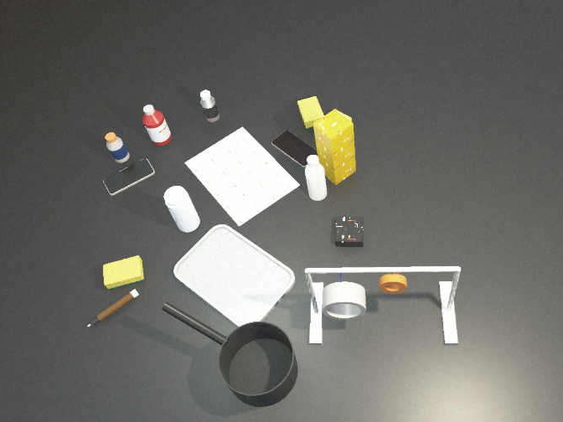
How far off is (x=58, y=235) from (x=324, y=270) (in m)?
0.844

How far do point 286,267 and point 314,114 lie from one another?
509mm

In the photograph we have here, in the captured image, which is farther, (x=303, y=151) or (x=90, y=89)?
(x=90, y=89)

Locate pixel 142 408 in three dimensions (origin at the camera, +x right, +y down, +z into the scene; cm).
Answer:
(-32.1, 45.5, 137.9)

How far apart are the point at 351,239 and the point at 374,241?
6.7cm

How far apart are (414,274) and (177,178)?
0.741 meters

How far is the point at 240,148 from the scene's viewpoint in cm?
177.9

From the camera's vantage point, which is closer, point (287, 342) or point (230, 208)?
point (287, 342)

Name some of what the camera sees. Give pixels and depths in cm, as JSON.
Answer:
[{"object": "sponge", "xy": [123, 272], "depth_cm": 155.5}]

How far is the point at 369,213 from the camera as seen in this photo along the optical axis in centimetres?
158.5

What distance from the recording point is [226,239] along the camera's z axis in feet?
5.255

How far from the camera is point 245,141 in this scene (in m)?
1.792

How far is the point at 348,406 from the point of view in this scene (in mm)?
1311

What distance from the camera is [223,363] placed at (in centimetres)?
134.7

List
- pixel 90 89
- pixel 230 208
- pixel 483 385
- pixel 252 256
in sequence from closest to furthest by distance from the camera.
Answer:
1. pixel 483 385
2. pixel 252 256
3. pixel 230 208
4. pixel 90 89

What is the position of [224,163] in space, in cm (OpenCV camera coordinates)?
(-16.6, -14.0, 175.4)

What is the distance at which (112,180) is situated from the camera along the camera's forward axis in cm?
176.7

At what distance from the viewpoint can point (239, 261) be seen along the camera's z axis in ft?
5.108
